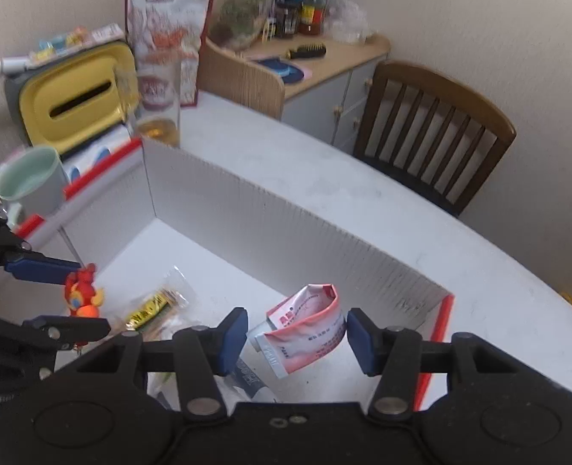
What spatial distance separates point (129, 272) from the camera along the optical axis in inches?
11.08

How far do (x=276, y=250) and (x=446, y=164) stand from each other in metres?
0.861

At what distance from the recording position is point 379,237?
35.2 centimetres

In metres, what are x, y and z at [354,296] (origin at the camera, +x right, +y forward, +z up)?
(0.053, 0.237, -0.049)

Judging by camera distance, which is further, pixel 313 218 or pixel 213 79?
pixel 213 79

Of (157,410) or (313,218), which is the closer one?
(157,410)

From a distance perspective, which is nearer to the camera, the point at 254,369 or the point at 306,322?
the point at 306,322

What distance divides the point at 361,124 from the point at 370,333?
963mm

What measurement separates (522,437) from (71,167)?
1.590 ft

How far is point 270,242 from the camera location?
0.821 feet

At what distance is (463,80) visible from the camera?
765mm

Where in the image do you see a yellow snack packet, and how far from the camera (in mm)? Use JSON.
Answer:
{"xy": [152, 308], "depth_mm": 221}

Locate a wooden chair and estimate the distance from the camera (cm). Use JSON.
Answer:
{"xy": [429, 133], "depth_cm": 90.0}

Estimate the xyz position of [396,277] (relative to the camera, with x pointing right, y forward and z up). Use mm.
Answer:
(74, 201, -30)

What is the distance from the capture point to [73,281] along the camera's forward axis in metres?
0.168

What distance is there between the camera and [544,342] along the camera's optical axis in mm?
278

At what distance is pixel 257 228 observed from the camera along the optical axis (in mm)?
247

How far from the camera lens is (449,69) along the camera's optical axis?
2.529ft

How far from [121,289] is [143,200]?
90 millimetres
